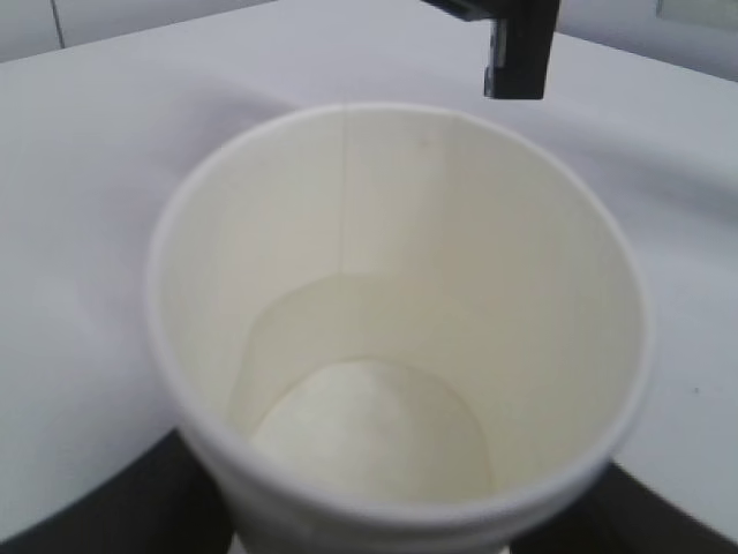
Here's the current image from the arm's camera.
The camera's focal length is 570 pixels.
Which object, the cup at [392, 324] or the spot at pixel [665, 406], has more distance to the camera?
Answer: the spot at pixel [665, 406]
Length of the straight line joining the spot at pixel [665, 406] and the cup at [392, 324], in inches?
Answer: 4.3 inches
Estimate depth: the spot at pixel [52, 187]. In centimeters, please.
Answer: 25.6 centimeters
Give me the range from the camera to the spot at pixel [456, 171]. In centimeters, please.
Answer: 11.4 centimeters
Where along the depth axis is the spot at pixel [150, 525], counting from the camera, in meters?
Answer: 0.069 meters
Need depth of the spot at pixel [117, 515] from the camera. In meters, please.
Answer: 0.071 meters
